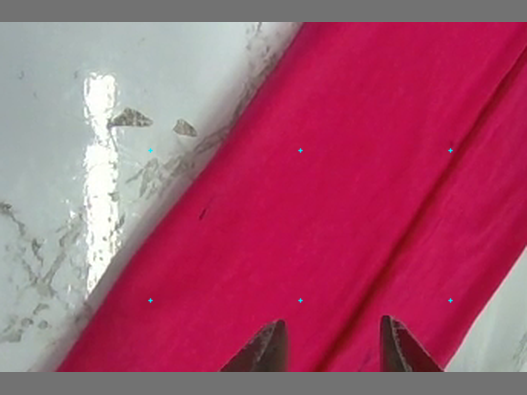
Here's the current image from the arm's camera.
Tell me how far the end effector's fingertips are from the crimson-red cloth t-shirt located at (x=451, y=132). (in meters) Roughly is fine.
around 0.18 m

